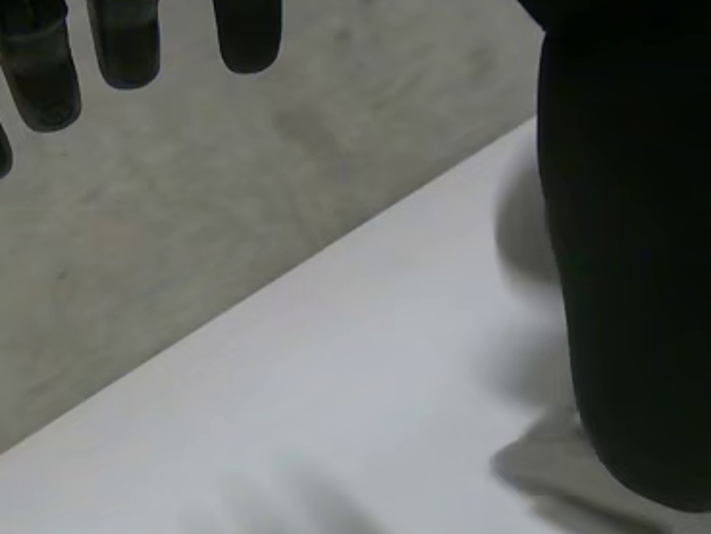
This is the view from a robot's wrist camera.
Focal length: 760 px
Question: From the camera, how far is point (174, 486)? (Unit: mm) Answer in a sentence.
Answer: That's 465 mm.

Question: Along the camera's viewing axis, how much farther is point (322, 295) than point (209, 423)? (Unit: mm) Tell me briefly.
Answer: 96 mm behind.

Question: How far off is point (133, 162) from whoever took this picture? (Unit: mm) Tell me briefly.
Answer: About 613 mm from the camera.

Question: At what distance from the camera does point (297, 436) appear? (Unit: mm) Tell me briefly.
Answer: Looks like 463 mm.

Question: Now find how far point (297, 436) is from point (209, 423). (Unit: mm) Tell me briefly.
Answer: Straight line: 84 mm.

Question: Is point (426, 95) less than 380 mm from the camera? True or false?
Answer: false

